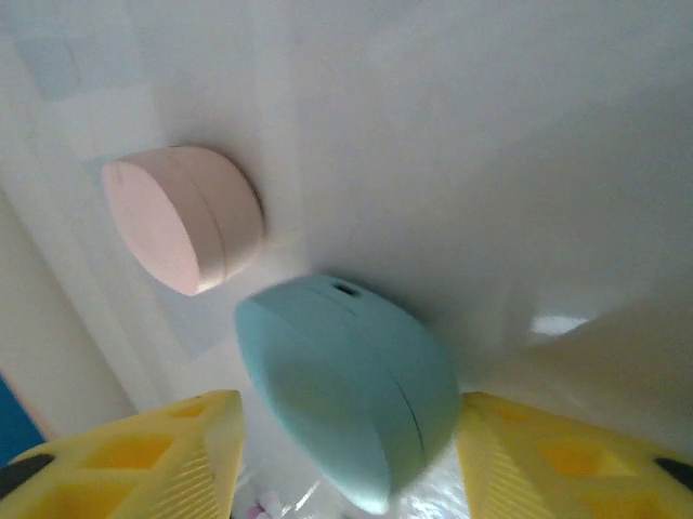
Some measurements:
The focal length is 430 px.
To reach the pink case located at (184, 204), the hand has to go left.
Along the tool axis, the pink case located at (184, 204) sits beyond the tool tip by 0.029 meters.
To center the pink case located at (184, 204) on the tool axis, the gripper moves 0.041 meters left and 0.038 meters up.
